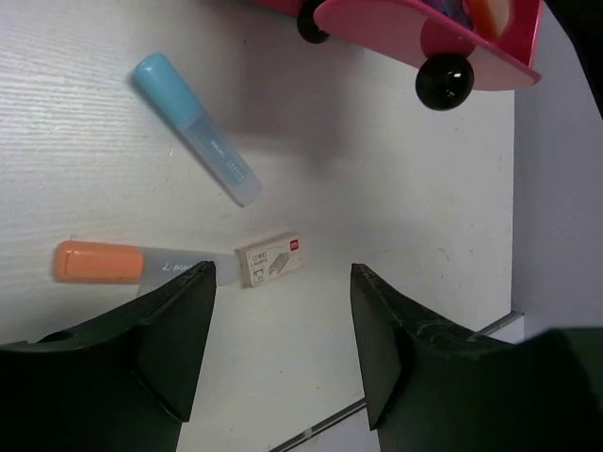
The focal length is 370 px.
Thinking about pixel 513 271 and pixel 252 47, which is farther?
pixel 513 271

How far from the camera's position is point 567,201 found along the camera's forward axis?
60.0 cm

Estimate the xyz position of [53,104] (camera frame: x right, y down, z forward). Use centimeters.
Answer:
(-13.7, -7.1, 20.8)

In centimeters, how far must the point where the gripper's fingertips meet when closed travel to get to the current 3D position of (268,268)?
14.3

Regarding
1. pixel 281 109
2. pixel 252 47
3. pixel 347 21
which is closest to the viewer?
pixel 347 21

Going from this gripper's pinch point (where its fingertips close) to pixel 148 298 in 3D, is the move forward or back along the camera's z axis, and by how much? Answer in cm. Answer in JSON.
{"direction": "back", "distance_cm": 4.6}

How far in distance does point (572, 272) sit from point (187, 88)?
26.21 inches

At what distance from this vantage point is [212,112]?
270mm

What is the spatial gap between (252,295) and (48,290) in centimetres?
14.1

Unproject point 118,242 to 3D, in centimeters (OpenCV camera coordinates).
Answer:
(-11.2, 0.8, 23.4)

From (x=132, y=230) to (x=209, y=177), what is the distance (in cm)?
6.6

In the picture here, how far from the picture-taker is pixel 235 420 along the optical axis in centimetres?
29.8

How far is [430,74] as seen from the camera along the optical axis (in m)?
0.198

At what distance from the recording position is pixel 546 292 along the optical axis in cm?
63.8

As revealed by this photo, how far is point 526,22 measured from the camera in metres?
0.245

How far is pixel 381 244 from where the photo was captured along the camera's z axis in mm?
402

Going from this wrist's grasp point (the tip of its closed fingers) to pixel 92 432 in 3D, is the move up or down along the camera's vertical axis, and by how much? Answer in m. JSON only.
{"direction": "down", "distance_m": 0.020}

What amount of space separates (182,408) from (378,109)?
352 mm

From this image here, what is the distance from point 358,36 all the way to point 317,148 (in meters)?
0.155

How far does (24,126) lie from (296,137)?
0.193 m

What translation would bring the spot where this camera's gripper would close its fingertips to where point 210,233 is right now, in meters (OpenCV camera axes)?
(-0.057, -0.014, 0.125)

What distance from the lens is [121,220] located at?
0.235 meters

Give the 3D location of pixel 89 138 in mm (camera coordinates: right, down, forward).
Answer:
(-124, -55, 221)

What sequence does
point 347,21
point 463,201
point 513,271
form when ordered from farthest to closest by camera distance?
point 513,271, point 463,201, point 347,21

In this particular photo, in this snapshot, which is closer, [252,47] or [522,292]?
[252,47]

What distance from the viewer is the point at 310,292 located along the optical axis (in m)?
0.341

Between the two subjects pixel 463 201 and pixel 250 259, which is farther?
pixel 463 201
